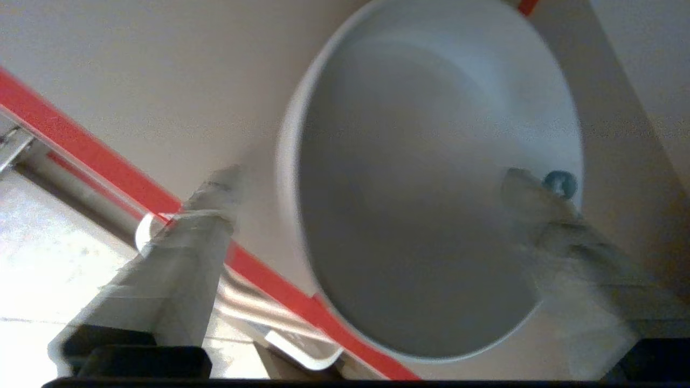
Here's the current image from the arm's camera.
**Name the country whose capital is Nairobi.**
Kenya

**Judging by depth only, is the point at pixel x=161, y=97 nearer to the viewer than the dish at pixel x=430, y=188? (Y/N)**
Y.

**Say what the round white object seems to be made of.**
It seems to be made of smooth ceramic or plastic.

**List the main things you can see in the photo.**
A round white dish, two gripper fingers, a red-edged surface, and some pale objects below it.

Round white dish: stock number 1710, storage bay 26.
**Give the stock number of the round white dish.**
The stock number of the round white dish is 1710.

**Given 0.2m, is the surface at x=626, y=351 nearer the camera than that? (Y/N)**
Y.

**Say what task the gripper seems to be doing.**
Reaching for a white dish

